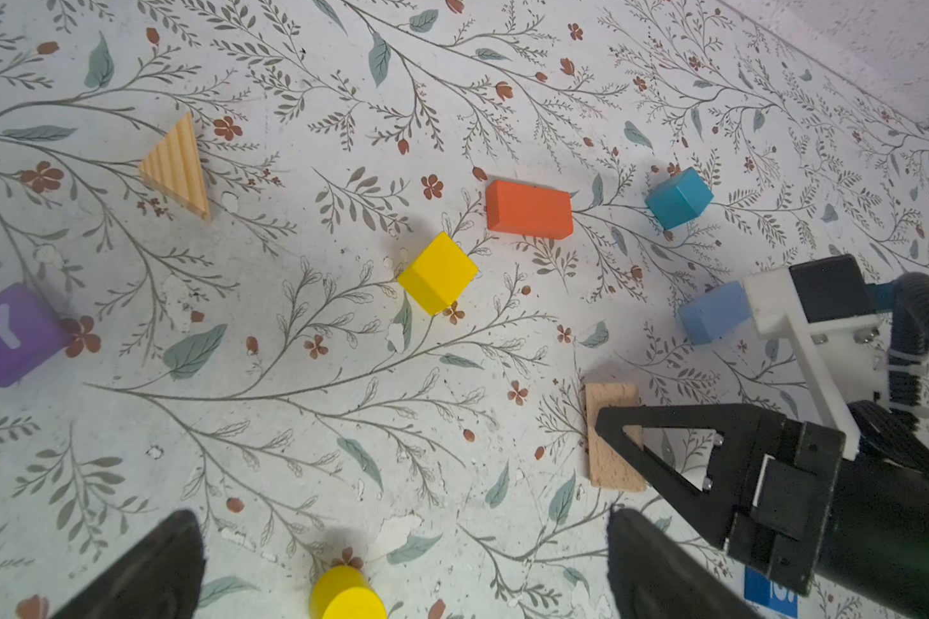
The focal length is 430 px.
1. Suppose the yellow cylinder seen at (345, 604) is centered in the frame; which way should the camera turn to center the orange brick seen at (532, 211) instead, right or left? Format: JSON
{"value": "right"}
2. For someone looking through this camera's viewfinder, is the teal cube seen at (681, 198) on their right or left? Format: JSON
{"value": "right"}
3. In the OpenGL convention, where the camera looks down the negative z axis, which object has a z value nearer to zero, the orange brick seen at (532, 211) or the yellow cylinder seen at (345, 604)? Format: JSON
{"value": "the yellow cylinder"}
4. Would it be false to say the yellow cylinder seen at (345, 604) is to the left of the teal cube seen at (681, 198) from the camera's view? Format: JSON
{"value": "no"}
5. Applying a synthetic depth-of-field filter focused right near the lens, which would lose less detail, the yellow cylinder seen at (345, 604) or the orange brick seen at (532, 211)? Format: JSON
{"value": "the yellow cylinder"}
